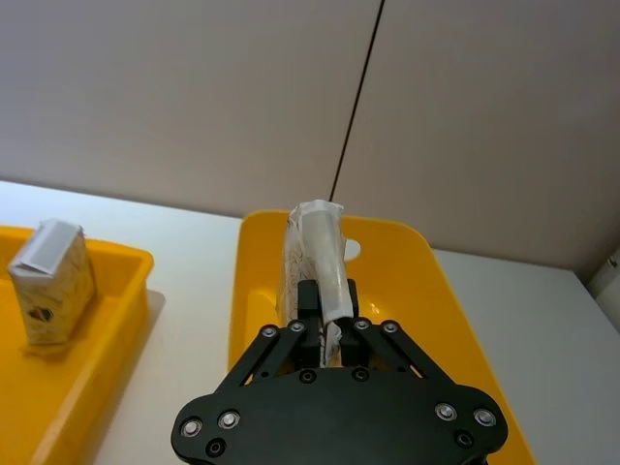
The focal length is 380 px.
### Estimate depth: the spot at pixel (30, 62). Round it.
42cm

### distance from camera to the whitish patterned carton located at (315, 232)? Round it.
17cm

### How far apart, point to point, are the whitish patterned carton located at (315, 232) and the spot at pixel (322, 320)? Round it.
4cm

### Is the spot at pixel (435, 415) more in the foreground than the spot at pixel (355, 220)?
yep

### Which sits closer to the camera, the spot at pixel (322, 320) or the spot at pixel (201, 49), in this frame?
the spot at pixel (322, 320)

